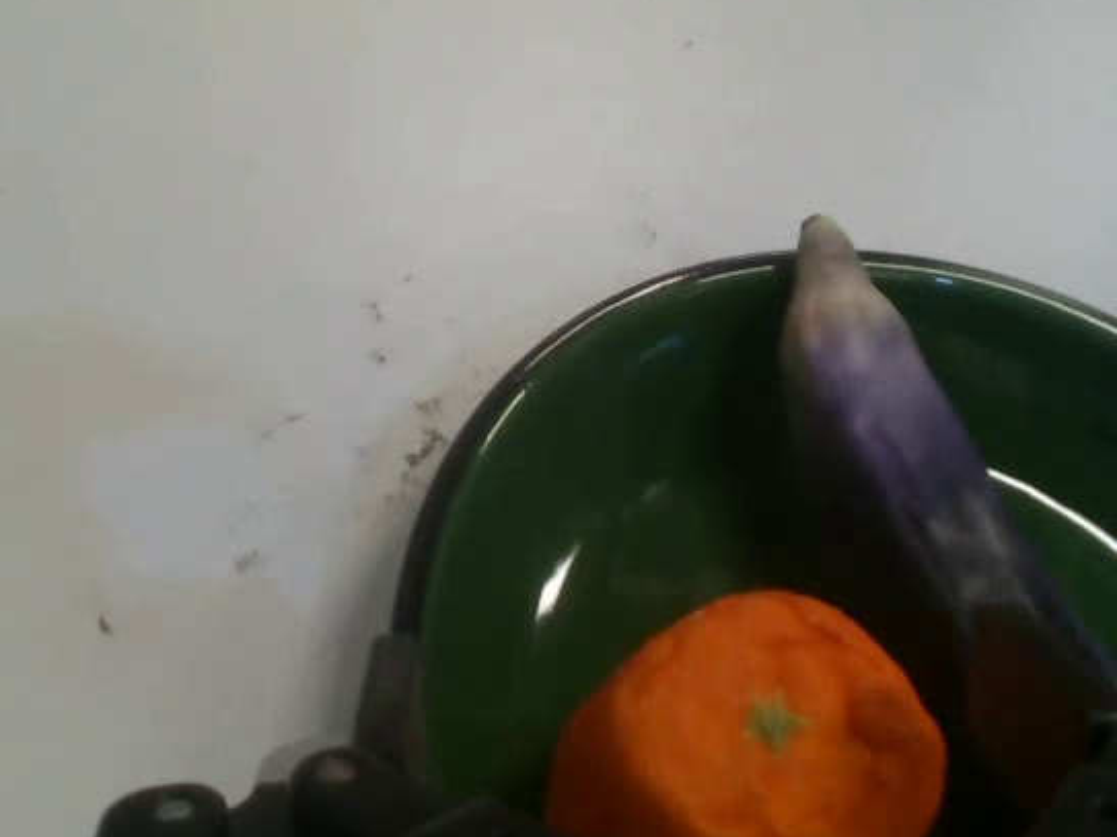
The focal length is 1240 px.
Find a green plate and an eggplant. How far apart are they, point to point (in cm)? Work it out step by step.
Green plate: at (616, 488), depth ≈ 27.1 cm
Eggplant: at (986, 636), depth ≈ 16.8 cm
Difference in the image plane ≈ 4.0 cm
Depth difference = 27.1 - 16.8 = 10.3 cm
Straight-line distance = √(difference in the image plane² + depth difference²) = √(4.0² + 10.3²) = 11.0 cm
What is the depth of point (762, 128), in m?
0.36
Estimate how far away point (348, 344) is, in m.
0.29
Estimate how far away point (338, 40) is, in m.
0.35
